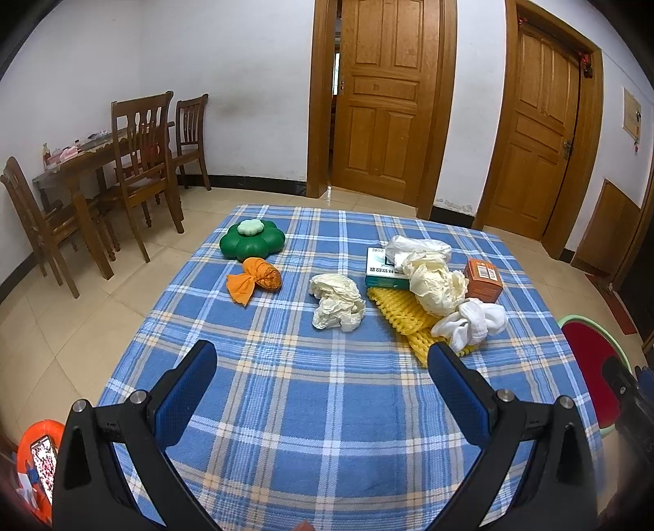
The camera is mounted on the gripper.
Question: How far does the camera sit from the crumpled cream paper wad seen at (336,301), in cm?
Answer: Roughly 24.4 centimetres.

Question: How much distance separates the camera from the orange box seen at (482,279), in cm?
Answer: Roughly 25.1 centimetres.

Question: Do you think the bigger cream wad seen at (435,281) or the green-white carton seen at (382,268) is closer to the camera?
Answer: The bigger cream wad.

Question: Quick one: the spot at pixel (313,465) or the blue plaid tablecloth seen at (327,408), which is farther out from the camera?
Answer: The blue plaid tablecloth seen at (327,408).

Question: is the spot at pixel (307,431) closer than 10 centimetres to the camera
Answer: No.

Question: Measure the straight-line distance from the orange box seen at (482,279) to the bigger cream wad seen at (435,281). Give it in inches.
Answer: Roughly 3.7 inches.

